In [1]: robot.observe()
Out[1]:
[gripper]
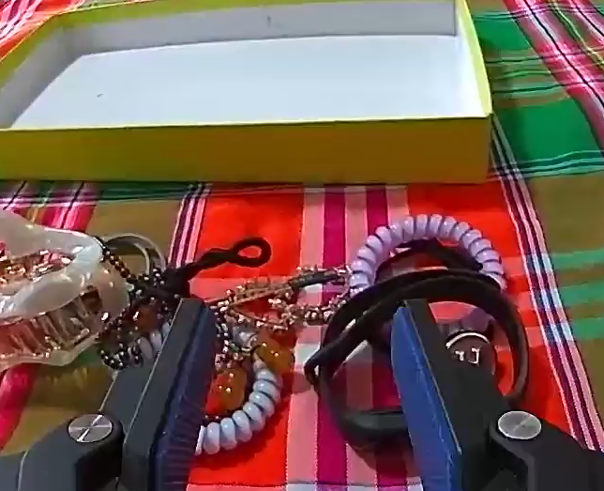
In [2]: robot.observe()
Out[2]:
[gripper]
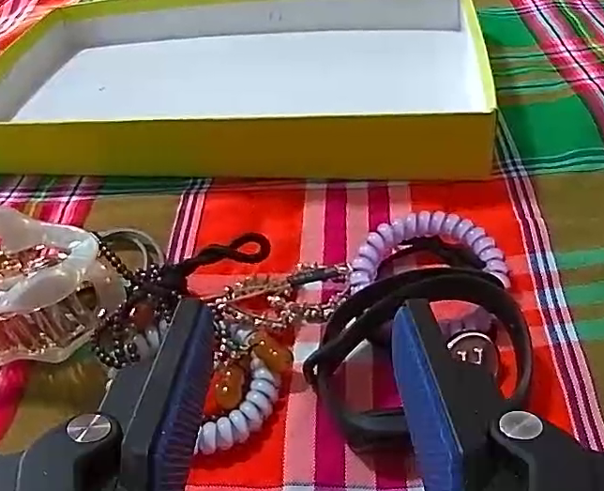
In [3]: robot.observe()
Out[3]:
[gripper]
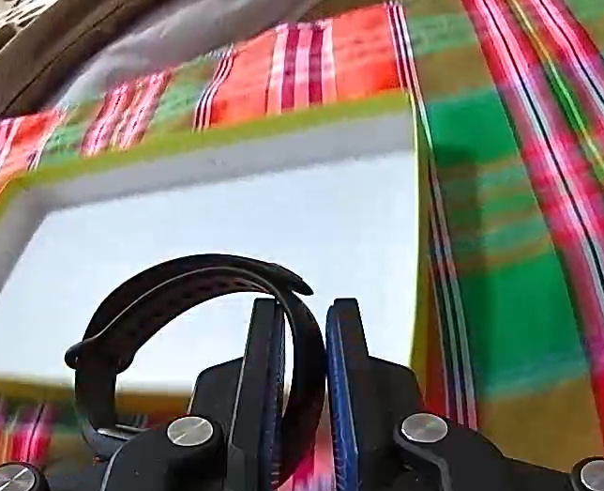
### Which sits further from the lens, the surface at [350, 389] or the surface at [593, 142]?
surface at [593, 142]

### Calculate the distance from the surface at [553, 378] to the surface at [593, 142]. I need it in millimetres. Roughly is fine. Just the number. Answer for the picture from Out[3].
122

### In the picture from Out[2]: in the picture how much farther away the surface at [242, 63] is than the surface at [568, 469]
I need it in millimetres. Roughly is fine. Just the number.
250

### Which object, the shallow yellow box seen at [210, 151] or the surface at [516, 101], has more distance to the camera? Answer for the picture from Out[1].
surface at [516, 101]

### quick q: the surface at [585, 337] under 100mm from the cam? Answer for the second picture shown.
No.

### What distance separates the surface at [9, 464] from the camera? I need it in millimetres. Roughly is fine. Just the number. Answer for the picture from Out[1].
75

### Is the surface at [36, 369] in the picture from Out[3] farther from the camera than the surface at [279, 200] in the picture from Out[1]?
Yes.

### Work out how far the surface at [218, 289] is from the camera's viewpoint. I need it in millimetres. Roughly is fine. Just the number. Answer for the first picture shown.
213

